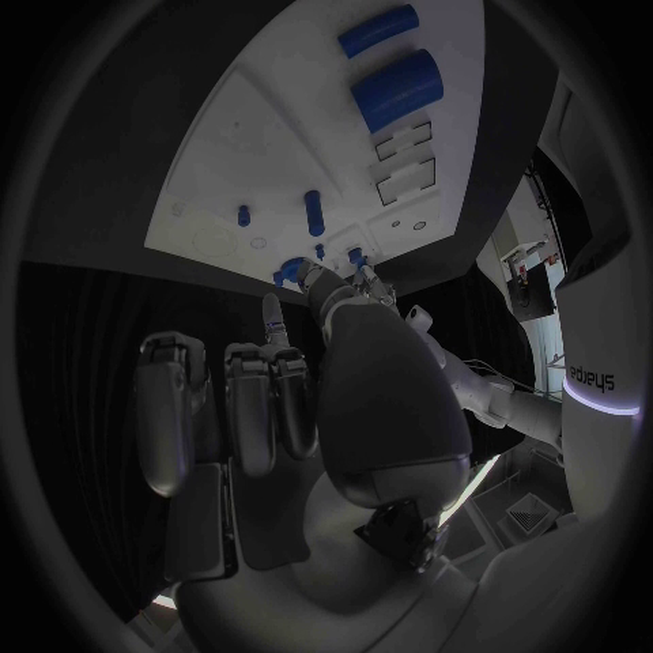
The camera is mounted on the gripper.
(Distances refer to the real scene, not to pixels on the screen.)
<question>Based on this photo, what's the distance between point (283, 147) and point (285, 162)?</question>
<answer>14 millimeters</answer>
<question>Based on this photo, what's the distance between point (261, 144) and point (448, 317)?</question>
<answer>1743 millimeters</answer>
<question>Based on this photo, what's the distance between point (476, 336) and point (464, 280)?</question>
<answer>414 millimeters</answer>
<question>Is point (261, 144) nearer the camera than point (476, 336) is?</question>
<answer>yes</answer>
<question>how much deeper in the frame is point (448, 317) than point (382, 207)</question>
<answer>1169 millimeters</answer>
